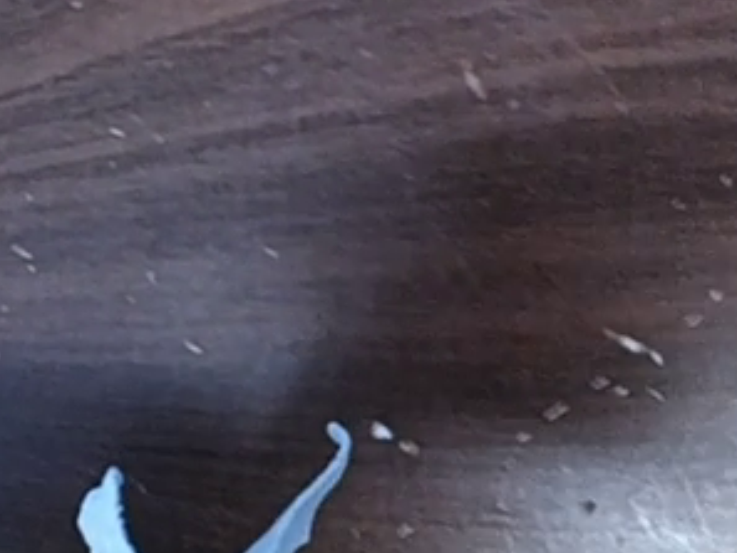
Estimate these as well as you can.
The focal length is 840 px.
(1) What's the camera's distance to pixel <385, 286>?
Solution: About 15.3 centimeters
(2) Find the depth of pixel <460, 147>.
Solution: About 14.6 centimeters
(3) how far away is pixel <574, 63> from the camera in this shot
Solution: About 13.8 centimeters
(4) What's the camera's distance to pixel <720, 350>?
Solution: About 14.0 centimeters
